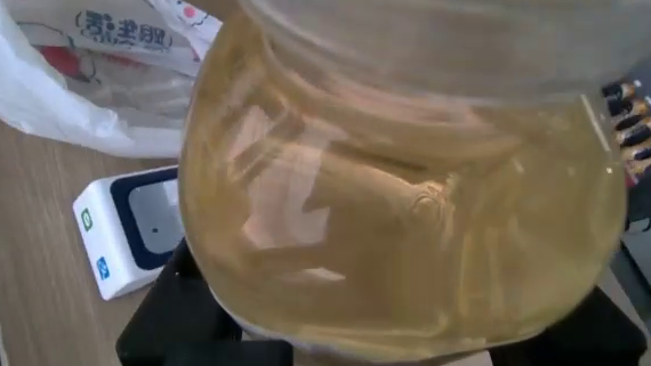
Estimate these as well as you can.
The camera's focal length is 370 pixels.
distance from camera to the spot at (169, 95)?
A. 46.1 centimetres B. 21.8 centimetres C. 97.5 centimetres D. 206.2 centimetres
A. 46.1 centimetres
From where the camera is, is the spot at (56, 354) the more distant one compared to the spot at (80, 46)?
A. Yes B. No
B. No
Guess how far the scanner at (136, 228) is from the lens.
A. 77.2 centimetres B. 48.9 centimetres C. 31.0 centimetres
C. 31.0 centimetres
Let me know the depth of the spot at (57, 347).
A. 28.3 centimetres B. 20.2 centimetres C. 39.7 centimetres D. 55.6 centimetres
A. 28.3 centimetres
